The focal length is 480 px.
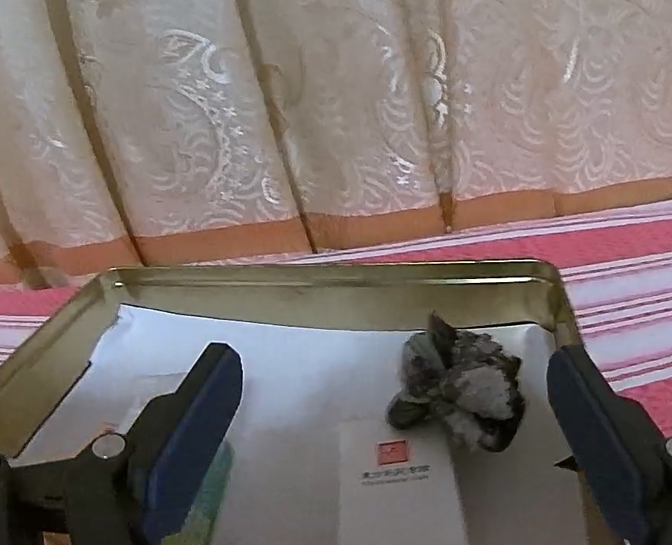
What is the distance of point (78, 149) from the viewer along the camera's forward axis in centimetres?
34.5

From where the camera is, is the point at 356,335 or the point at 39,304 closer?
the point at 356,335

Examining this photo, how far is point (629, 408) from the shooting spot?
77mm

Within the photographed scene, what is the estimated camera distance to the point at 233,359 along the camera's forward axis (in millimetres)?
112

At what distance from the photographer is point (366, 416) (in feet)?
0.725

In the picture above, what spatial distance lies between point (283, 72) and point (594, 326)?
0.277 metres

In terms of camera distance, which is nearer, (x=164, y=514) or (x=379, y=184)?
(x=164, y=514)

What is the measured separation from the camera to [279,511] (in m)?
0.181

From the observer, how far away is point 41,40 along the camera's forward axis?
294mm

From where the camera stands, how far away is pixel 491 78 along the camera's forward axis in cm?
29.8

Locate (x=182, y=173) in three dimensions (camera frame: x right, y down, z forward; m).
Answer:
(-0.124, -0.076, 0.358)

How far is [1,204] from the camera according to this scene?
1.321ft

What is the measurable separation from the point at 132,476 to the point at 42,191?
0.387 metres

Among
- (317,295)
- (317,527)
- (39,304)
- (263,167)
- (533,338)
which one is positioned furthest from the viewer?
(39,304)

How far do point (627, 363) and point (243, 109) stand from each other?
30.2 centimetres

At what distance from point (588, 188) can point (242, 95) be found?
29.4 cm

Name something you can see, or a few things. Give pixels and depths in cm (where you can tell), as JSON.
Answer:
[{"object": "green-yellow packet", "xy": [203, 508]}, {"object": "white card box", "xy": [403, 516], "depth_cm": 14.0}]

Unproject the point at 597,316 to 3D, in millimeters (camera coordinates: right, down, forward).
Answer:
(157, 30, 255)
